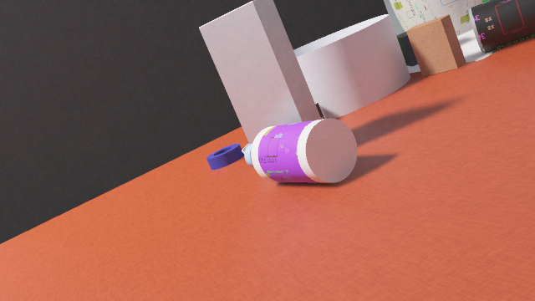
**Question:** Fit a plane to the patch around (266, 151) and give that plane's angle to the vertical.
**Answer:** 28°.

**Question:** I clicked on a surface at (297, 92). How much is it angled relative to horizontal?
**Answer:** 90°.

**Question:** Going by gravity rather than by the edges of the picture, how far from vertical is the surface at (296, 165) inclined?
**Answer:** 2°.

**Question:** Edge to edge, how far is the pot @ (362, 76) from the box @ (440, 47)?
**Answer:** 26 millimeters.

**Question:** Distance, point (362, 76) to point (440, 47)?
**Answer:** 126 millimeters.

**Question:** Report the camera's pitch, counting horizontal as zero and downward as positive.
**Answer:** 11°.

